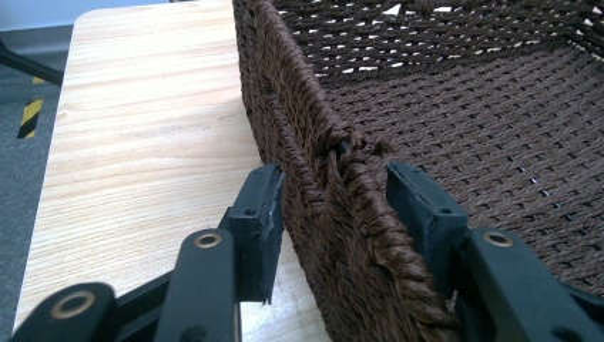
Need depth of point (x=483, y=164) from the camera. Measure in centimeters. 23.1 cm.
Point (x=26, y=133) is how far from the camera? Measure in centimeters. 100.3 cm.
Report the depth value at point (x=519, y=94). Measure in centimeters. 28.1 cm.
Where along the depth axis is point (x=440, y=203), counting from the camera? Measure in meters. 0.078 m.
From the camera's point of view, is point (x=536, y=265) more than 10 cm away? No.
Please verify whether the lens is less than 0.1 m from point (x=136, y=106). No.
